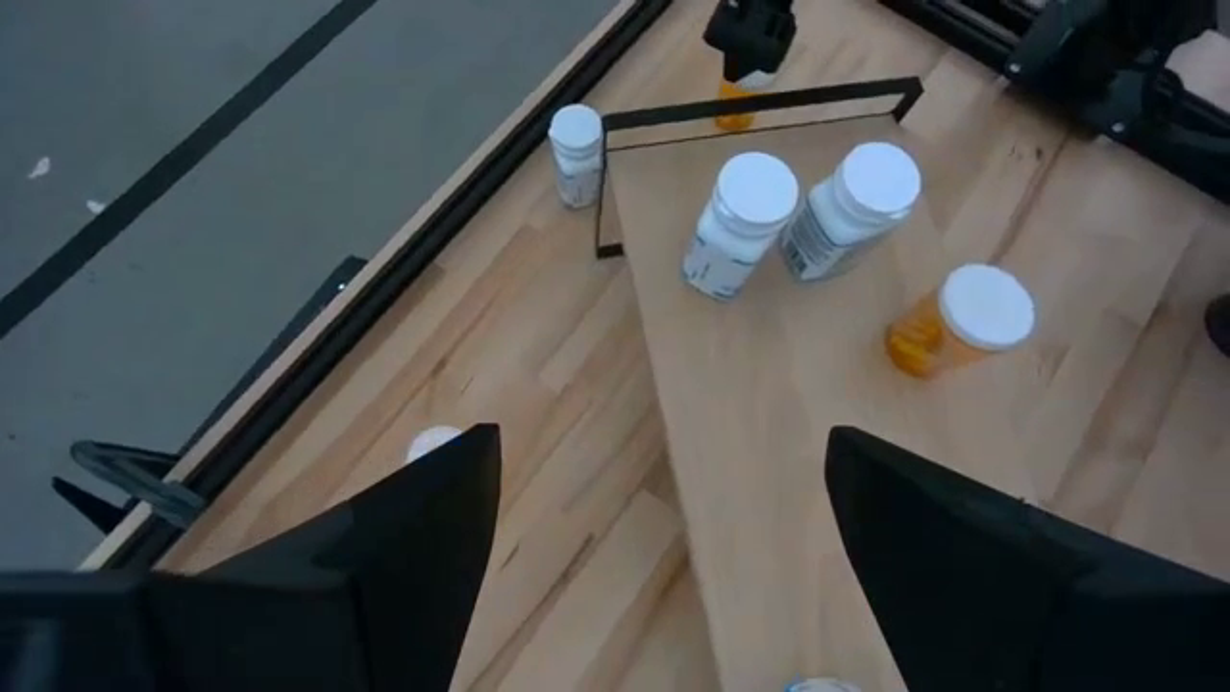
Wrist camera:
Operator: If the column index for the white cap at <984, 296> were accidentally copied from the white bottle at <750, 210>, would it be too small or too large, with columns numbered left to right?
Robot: too small
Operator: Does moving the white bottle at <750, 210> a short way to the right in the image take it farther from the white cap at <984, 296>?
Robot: no
